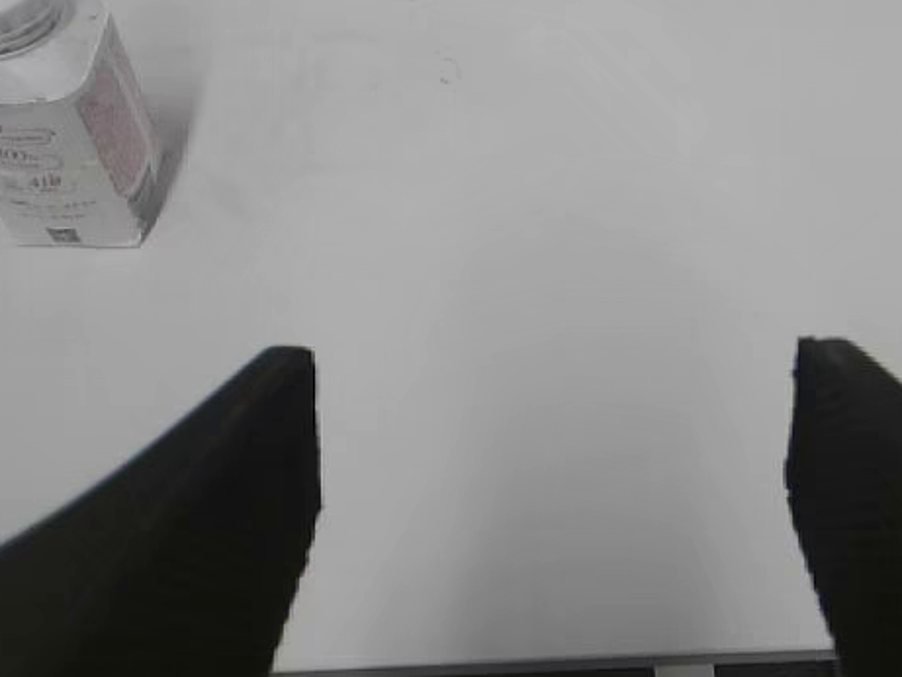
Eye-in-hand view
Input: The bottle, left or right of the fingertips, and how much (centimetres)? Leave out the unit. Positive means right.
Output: -17.4
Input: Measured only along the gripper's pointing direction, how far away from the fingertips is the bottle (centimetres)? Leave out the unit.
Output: 22.9
